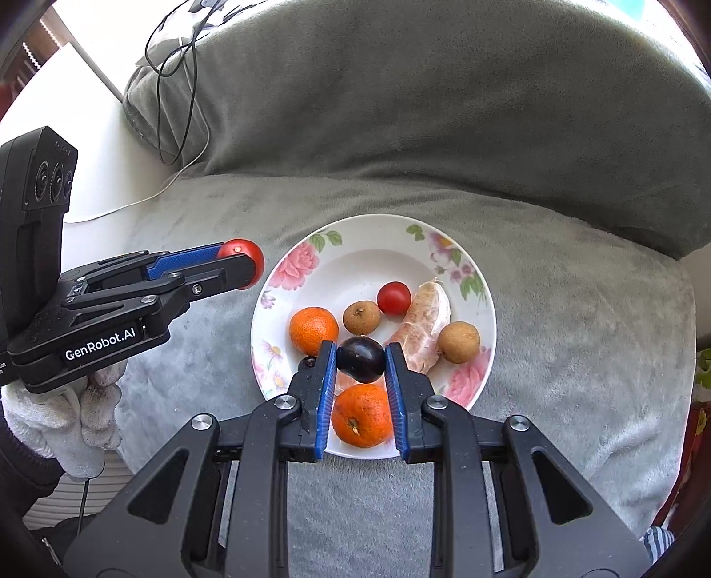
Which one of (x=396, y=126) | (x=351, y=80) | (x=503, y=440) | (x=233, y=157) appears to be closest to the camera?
(x=503, y=440)

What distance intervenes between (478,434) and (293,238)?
238 millimetres

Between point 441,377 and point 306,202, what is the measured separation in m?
0.212

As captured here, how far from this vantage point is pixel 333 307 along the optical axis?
223mm

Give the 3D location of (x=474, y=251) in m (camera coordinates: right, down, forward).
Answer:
(0.097, -0.024, 0.212)

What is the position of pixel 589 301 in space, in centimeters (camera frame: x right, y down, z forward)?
(19.5, 1.7, 16.7)

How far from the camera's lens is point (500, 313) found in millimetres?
188

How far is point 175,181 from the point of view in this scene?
0.385 meters

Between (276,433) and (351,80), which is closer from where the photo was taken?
(276,433)

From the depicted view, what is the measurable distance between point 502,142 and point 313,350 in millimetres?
223

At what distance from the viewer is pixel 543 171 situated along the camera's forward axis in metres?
0.183

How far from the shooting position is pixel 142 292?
0.089 m

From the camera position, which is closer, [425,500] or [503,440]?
[503,440]

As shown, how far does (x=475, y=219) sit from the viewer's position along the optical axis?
8.66 inches

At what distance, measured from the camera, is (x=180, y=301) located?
0.105 m

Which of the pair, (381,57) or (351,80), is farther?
(351,80)

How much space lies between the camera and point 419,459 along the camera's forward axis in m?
0.062

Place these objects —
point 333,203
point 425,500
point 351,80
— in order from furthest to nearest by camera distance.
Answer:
point 333,203
point 351,80
point 425,500

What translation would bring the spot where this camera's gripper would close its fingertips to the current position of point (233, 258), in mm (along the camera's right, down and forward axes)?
(-68, -49, 6)

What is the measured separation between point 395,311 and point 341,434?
0.093 m

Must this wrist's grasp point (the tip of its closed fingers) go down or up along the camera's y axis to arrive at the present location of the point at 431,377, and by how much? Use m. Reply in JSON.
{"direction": "down", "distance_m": 0.030}

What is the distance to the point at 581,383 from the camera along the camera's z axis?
0.147 meters

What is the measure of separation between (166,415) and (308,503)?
7.37 inches

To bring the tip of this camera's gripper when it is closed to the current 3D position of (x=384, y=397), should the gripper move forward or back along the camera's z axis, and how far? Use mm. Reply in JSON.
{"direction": "forward", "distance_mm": 19}

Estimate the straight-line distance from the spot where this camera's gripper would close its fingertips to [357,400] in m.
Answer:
0.036

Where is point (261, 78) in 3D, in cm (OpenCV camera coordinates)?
(-9.1, -19.1, 19.4)

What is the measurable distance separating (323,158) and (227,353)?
0.240m
